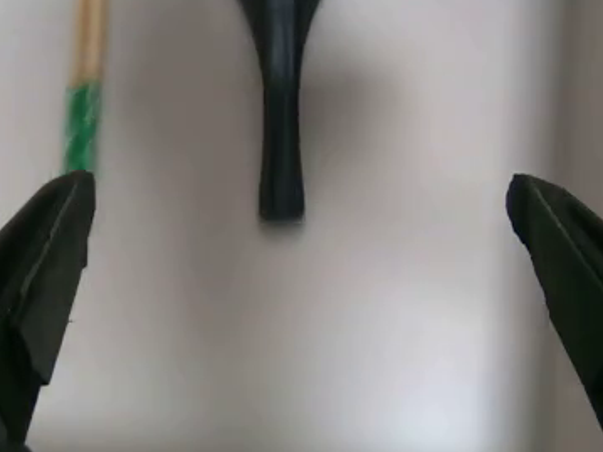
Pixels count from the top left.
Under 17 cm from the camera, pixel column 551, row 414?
No.
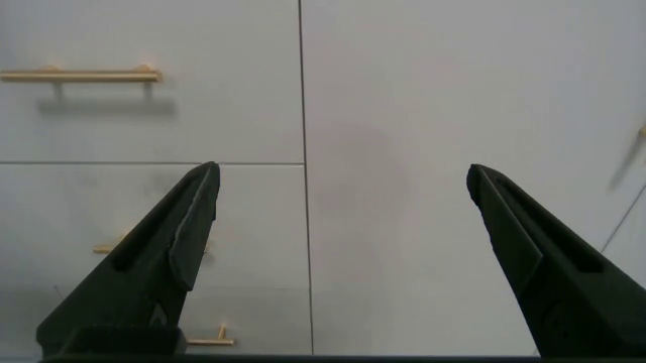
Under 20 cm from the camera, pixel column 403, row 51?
No.
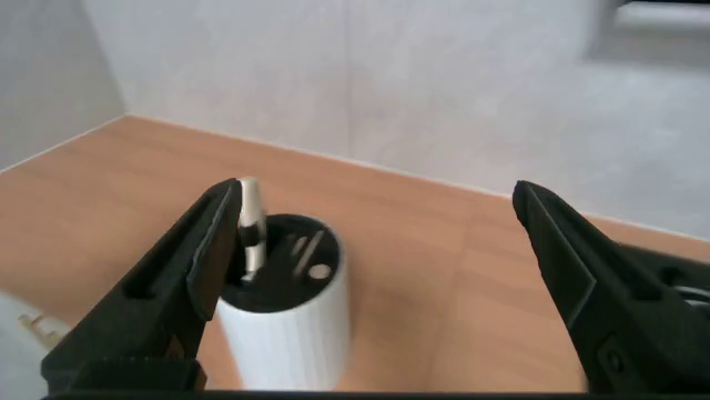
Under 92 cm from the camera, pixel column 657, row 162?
Yes.
